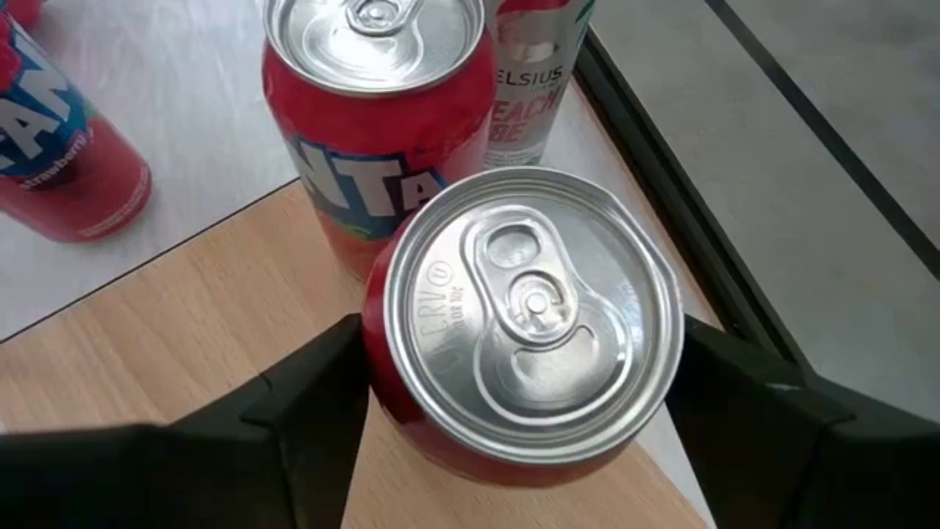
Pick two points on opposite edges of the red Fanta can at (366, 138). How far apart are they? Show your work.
Real span ≈ 5.5 cm
Edge pixels: (285, 138), (485, 138)
Apparent span = 485 - 285 = 200 px
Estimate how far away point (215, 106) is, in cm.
31.6
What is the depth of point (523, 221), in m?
0.093
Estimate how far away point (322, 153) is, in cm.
12.6
